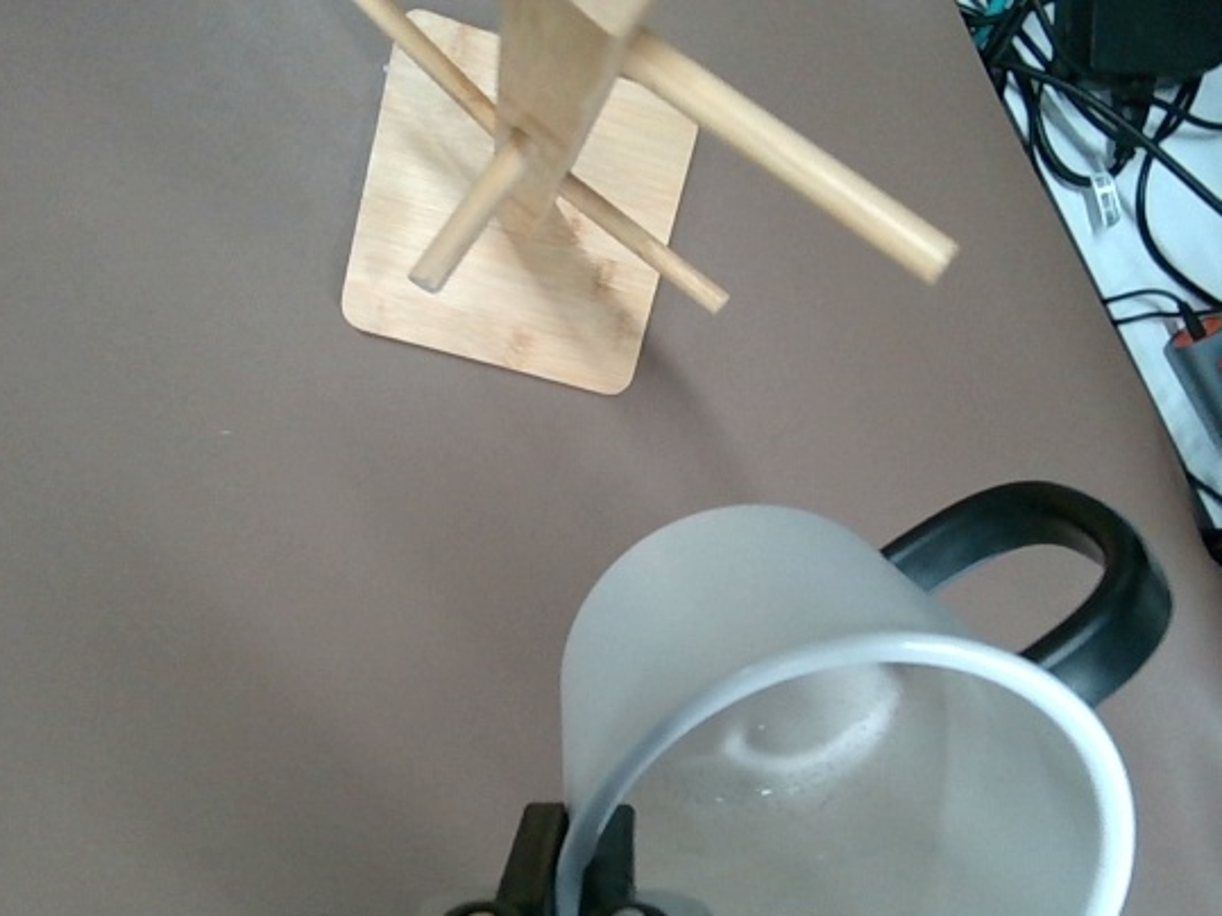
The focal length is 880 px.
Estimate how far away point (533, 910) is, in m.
0.13
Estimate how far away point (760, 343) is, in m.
0.51
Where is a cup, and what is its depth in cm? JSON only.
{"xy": [837, 765], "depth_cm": 21.5}
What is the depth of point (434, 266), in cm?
25.5
